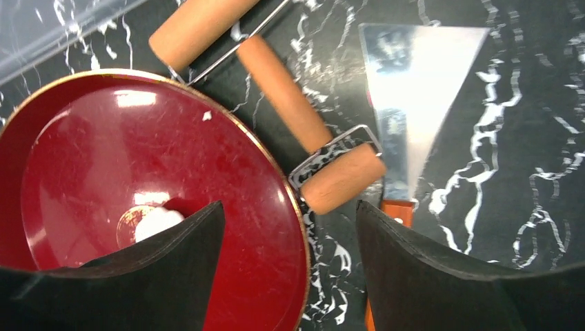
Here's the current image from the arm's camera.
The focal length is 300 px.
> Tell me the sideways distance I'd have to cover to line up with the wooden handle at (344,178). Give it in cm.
4.5 cm to the right.
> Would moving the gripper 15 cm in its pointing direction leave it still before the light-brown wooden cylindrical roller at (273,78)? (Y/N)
N.
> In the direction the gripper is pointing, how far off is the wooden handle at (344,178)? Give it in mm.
~46 mm.
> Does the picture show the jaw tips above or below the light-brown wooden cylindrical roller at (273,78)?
Below.
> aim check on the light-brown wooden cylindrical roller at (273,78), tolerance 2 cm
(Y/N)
Y.
